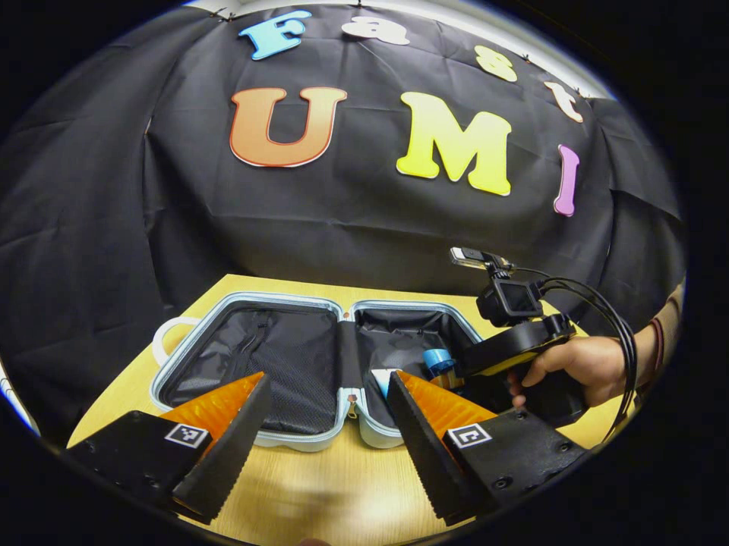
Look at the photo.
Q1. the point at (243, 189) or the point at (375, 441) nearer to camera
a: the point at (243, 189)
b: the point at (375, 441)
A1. b

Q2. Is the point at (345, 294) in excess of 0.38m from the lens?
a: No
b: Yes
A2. b

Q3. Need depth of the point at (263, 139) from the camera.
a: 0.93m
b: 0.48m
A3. b

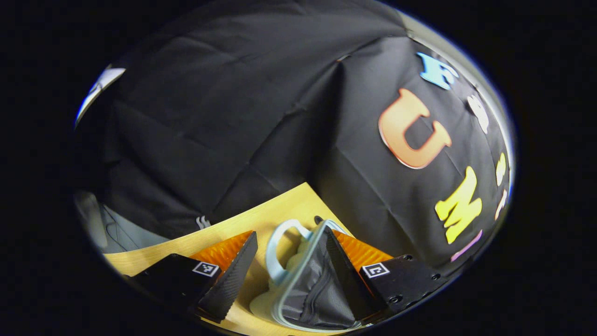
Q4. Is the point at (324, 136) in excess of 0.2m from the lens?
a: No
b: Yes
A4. b

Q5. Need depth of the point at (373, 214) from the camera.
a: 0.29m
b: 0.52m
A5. b

